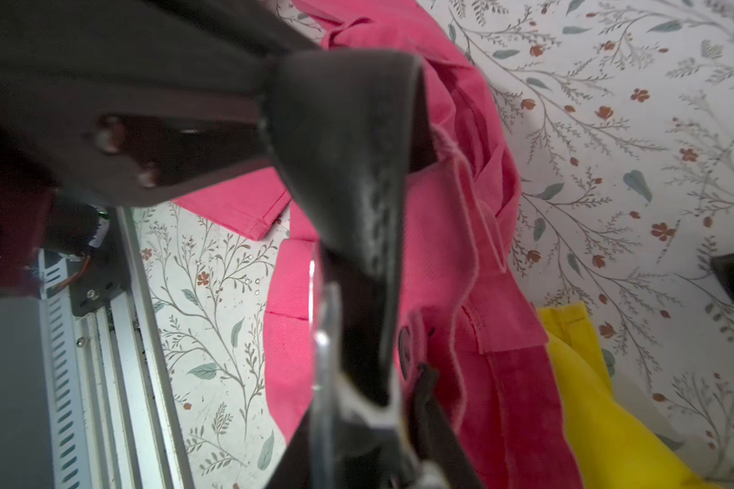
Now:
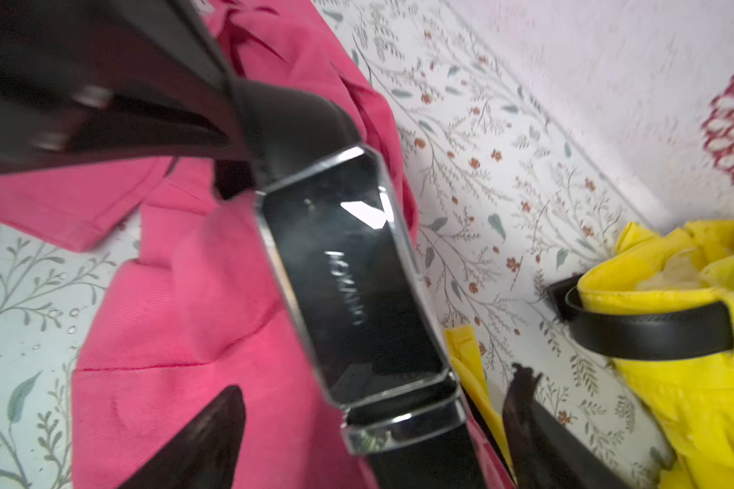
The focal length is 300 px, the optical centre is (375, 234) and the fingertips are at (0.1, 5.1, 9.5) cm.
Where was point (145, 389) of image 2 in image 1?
[298, 331]
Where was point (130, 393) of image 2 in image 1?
[290, 334]
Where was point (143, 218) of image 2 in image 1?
[291, 213]
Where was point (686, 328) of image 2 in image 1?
out of view
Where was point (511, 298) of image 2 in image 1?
[658, 273]
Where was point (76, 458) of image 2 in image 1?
[266, 373]
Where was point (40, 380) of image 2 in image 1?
[244, 323]
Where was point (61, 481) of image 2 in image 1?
[258, 387]
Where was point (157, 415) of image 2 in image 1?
[304, 351]
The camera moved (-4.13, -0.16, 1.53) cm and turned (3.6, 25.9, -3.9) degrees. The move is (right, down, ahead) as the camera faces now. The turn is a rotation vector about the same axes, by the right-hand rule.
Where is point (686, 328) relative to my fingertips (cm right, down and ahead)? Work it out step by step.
Match in image 1: out of view, so can't triangulate
Estimated depth ≈ 22.3 cm
Right of the camera ≈ 23.2 cm
Down from the camera ≈ 6.5 cm
Offset = (right, down, depth) - fingertips = (23.2, 6.5, 22.3) - (0.1, 5.1, 9.5) = (23.1, 1.4, 12.8) cm
Is that point where the fingertips would close? no
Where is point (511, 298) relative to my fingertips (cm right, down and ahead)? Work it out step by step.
Match in image 1: (658, 273)
Lens distortion: small
Without the rotation = (658, 273) rotated by (-3.6, -25.9, 3.9) degrees = (468, 292)
Shift in x = 468 - 511 = -43 px
Pixels from centre = 468 - 375 = 93 px
Depth = (focal length * move right - pixels from centre * move ahead) / shift = (300 * (-4.13) - 93 * 1.53) / (-43) = (-1239 - 142.29) / (-43) = -1381.29 / (-43) = 32.1 cm
Right of the camera ≈ 14.6 cm
Down from the camera ≈ 6.4 cm
Offset = (right, down, depth) - fingertips = (14.6, 6.4, 32.1) - (0.1, 5.1, 9.5) = (14.5, 1.3, 22.6) cm
Is that point where the fingertips would close? no
